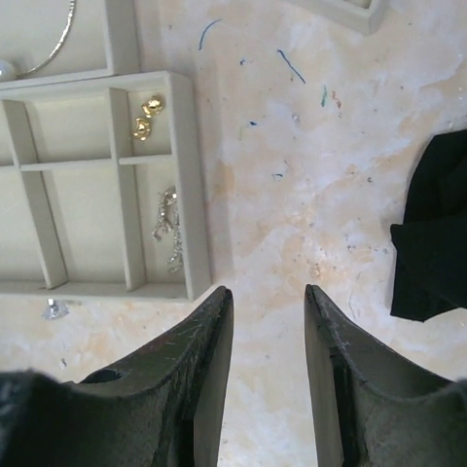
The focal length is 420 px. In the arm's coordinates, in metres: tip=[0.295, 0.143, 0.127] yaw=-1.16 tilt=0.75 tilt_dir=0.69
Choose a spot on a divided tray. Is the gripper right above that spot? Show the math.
Divided tray: pixel (189, 184)
Where the gripper would land: (316, 243)
Offset right in the picture ~ -0.073 m
Offset up in the picture ~ 0.035 m
Picture right, in the arm's axes = (cos(yaw), sin(yaw)) = (cos(-1.16), sin(-1.16)) = (0.399, -0.917)
Picture up, in the arm's axes = (-sin(yaw), cos(yaw)) = (0.917, 0.399)
Move = offset right * picture right + offset up * picture up = -0.073 * (0.399, -0.917) + 0.035 * (0.917, 0.399) = (0.003, 0.081) m
Target = tip + move = (0.295, 0.143) + (0.003, 0.081) = (0.298, 0.224) m
Length of the move = sqrt(0.003**2 + 0.081**2) = 0.081 m
Lined up (within 0.02 m)? 0.081 >= 0.02, so no
